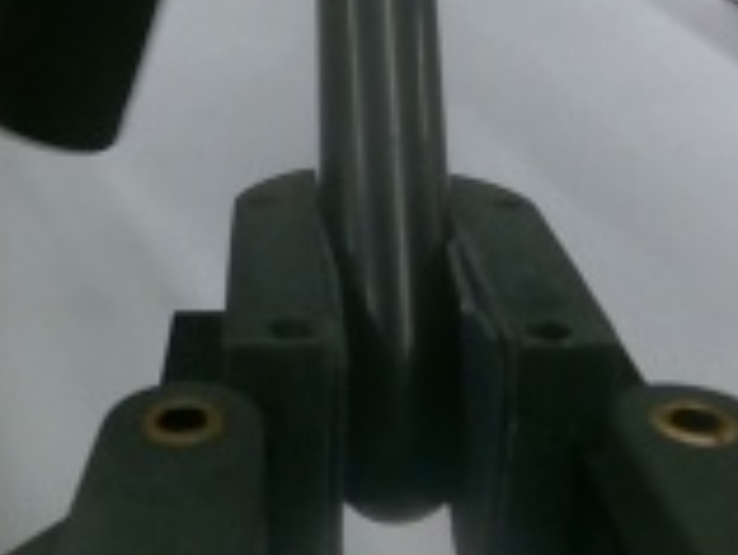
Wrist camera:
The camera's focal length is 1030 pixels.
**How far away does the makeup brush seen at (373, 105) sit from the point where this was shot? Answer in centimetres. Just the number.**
9.2

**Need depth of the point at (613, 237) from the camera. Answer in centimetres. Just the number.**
26.2

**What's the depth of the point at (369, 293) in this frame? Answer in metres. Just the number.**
0.091

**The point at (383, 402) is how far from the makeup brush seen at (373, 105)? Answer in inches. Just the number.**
1.0

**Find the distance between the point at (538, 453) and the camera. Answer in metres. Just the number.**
0.076

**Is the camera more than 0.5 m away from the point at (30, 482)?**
No

